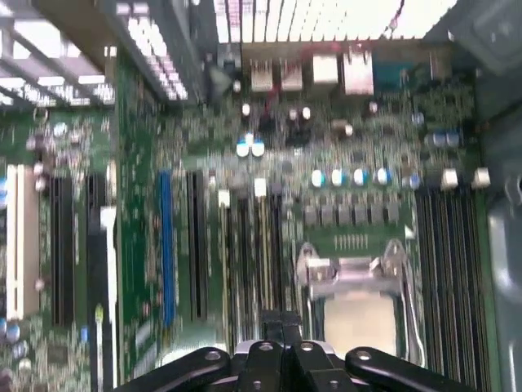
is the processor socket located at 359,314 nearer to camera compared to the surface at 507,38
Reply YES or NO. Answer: NO
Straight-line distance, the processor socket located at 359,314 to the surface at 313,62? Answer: 15.0 cm
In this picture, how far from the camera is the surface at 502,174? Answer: 19.6 cm
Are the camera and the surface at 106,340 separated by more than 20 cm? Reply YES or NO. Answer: NO
